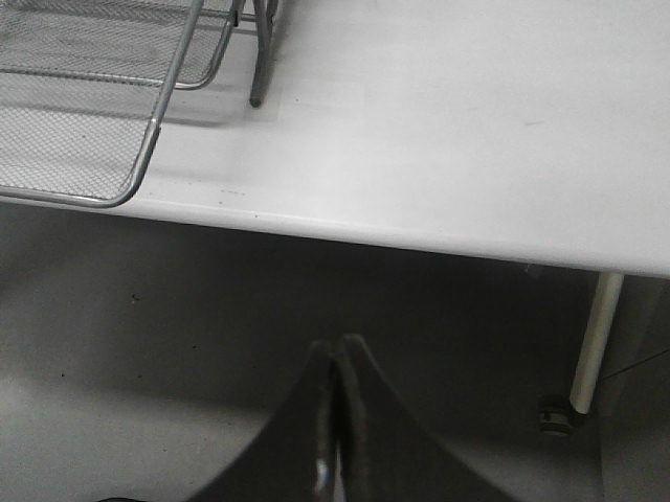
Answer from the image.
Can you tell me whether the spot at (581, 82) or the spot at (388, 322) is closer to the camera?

The spot at (581, 82).

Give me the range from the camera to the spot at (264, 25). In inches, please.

Around 18.1in.

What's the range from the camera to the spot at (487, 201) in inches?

Around 16.5in.

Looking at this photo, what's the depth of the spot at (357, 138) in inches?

Around 17.6in.

